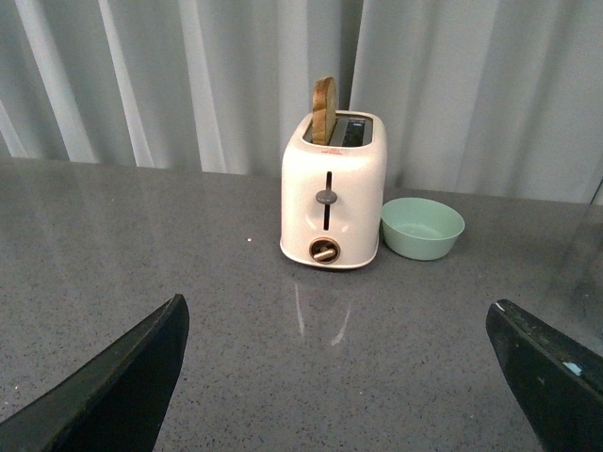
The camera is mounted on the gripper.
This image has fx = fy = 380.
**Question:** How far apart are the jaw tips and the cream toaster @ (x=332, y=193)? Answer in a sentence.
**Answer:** The cream toaster @ (x=332, y=193) lies roughly 33.0 centimeters from the fingertips.

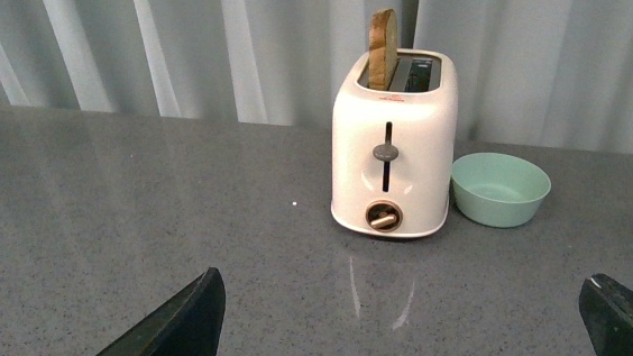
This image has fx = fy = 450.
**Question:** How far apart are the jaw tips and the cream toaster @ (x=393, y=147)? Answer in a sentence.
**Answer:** The cream toaster @ (x=393, y=147) lies roughly 32.8 centimeters from the fingertips.

